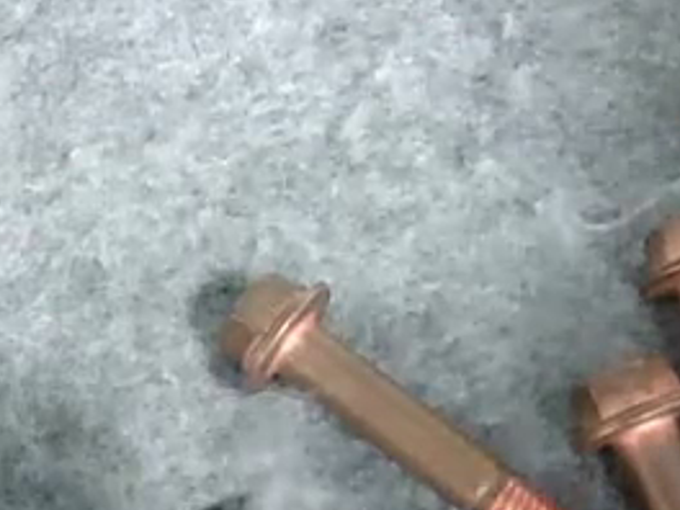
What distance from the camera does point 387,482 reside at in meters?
0.171

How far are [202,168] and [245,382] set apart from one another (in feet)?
0.126

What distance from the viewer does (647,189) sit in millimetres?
193

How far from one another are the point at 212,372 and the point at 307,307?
2.0 cm

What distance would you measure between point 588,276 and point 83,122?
87 millimetres

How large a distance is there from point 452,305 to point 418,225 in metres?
0.015

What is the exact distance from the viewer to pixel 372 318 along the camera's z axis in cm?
18.3

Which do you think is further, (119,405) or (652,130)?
(652,130)

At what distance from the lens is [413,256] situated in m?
0.187

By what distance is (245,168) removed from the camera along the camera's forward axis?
0.194 metres

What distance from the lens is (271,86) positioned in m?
0.201

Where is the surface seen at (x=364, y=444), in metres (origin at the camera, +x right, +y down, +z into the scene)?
(0.004, 0.029, 0.174)

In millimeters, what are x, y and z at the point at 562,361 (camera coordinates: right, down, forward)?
(34, 17, 180)

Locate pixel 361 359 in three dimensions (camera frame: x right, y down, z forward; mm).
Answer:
(3, 15, 171)

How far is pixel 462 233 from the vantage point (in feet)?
0.621

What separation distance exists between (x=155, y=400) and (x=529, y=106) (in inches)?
3.13

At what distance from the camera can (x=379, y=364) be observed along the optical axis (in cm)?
17.9

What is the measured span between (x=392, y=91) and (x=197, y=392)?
62mm

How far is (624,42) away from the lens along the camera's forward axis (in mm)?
206
